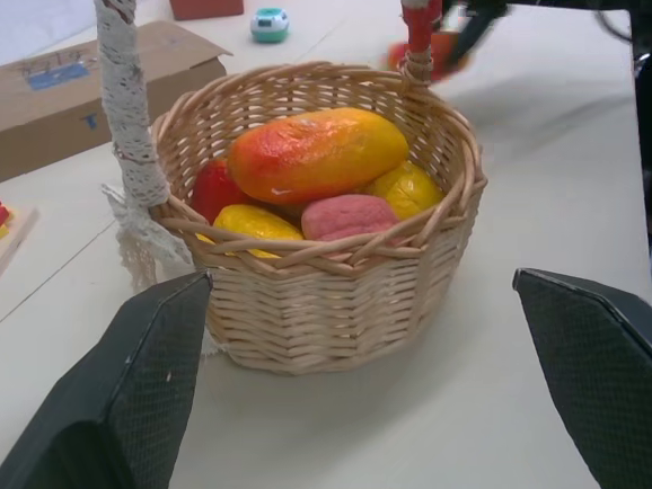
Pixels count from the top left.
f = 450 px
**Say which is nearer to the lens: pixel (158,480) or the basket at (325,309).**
Pixel (158,480).

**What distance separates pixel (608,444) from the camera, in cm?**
7.1 cm.

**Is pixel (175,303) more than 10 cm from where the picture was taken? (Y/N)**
N.

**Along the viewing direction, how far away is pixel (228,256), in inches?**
7.4 in.

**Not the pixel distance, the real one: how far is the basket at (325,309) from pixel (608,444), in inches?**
5.6 in.

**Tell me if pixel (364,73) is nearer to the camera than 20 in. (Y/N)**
Y.

